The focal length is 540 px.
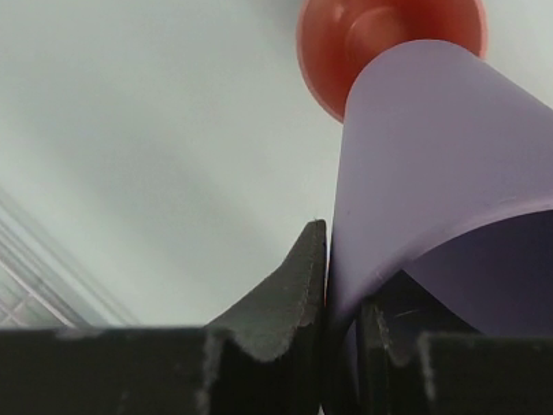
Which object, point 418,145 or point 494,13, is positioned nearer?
point 418,145

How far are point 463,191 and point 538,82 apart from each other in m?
0.299

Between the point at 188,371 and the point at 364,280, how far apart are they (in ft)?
0.205

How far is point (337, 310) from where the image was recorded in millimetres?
99

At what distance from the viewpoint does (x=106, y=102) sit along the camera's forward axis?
0.398m

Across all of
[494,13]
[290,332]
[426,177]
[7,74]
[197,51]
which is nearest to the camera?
[290,332]

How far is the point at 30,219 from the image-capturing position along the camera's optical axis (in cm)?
43.3

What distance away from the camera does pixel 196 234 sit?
0.412 m

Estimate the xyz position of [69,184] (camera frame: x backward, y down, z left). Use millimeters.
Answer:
(-420, -18, 153)

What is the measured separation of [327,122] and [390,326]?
30.4cm

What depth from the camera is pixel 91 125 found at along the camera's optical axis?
1.328ft

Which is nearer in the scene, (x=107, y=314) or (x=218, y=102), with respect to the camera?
(x=218, y=102)

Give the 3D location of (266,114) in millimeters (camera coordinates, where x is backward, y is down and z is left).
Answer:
(-379, -66, 7)

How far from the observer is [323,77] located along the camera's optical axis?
0.259 metres

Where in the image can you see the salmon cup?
[355, 13]

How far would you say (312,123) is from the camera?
375 mm

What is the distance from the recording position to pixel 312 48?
0.830 feet

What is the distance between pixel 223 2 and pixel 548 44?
0.729 ft
